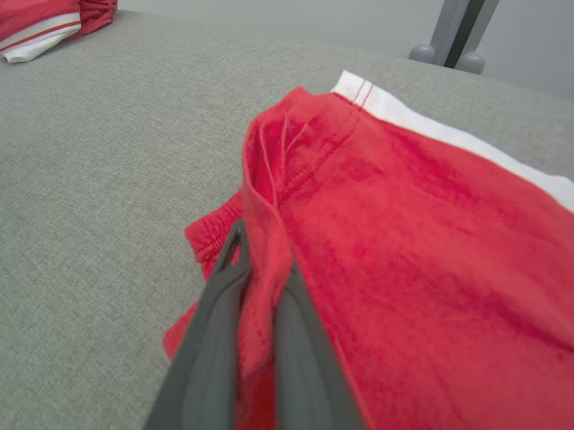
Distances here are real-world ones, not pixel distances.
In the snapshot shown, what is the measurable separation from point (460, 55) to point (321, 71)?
0.377 m

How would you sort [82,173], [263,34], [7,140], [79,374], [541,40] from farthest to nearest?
[541,40] > [263,34] > [7,140] > [82,173] > [79,374]

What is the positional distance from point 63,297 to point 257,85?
209 mm

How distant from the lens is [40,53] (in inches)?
12.10

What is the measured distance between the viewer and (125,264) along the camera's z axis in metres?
0.152

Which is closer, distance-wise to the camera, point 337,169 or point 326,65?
point 337,169

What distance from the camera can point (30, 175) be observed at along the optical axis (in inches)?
7.55

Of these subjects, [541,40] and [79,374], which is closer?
[79,374]

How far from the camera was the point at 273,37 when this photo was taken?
0.312 m

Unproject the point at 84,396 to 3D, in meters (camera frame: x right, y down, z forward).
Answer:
(-0.090, 0.082, 0.121)

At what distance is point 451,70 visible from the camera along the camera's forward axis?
275 mm

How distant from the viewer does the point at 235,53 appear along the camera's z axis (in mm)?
289

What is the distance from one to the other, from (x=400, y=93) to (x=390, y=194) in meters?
0.132

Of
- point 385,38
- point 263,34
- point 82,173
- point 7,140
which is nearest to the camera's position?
point 82,173

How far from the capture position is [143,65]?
275 millimetres

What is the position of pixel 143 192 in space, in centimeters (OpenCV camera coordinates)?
(-9.2, -1.5, 17.9)

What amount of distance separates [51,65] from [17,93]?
0.054 m

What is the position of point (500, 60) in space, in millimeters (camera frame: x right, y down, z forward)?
(336, -245, 476)

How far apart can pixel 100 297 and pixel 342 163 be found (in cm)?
14.4

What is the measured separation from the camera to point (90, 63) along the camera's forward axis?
0.938 feet

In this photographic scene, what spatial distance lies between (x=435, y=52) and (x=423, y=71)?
0.305 meters

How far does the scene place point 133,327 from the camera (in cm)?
13.5

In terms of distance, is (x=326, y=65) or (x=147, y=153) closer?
(x=147, y=153)
